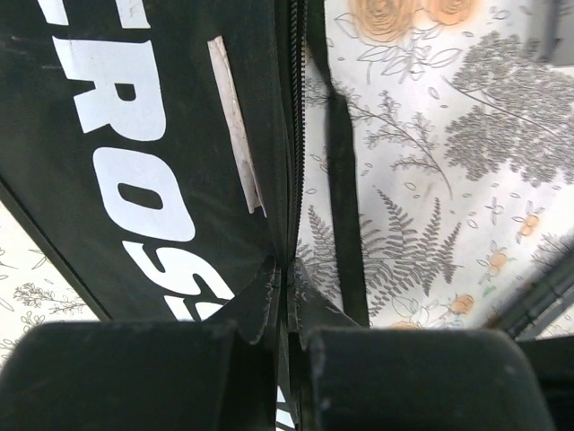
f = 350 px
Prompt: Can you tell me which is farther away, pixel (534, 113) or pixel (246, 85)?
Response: It's pixel (534, 113).

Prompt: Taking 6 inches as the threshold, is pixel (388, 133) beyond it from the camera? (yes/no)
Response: Yes

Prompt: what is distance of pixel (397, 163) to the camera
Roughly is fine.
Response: Looks like 9 inches.

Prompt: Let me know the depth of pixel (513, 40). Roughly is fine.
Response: About 8 inches.

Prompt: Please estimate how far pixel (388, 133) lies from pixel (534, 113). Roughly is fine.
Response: Roughly 4 inches.

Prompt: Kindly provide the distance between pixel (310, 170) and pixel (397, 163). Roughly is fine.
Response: Looks like 2 inches.

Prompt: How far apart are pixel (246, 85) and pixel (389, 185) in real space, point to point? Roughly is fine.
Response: roughly 5 inches

